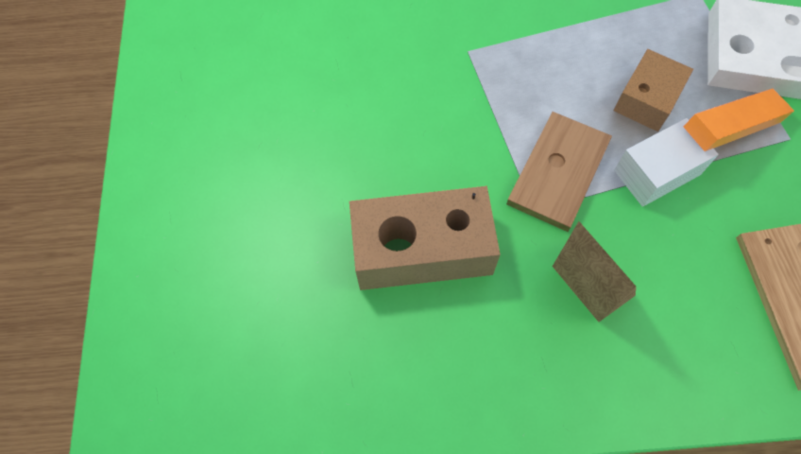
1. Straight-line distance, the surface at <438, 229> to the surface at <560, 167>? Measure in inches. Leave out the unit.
7.7
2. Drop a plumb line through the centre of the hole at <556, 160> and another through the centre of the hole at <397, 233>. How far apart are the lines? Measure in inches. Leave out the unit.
9.2
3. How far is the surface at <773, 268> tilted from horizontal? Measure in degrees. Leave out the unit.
0
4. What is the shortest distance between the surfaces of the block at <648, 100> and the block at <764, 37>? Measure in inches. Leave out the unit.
1.4
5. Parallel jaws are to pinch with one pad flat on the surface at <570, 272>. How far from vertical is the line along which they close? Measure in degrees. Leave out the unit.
90
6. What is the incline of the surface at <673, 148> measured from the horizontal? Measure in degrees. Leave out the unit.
0
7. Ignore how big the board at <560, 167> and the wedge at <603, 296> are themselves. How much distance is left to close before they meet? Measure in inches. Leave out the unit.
0.9
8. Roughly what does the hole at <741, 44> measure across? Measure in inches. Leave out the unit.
1.3
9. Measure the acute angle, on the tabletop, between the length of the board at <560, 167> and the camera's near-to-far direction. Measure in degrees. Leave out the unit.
30
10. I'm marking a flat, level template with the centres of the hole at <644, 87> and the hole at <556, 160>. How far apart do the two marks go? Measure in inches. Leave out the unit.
5.8
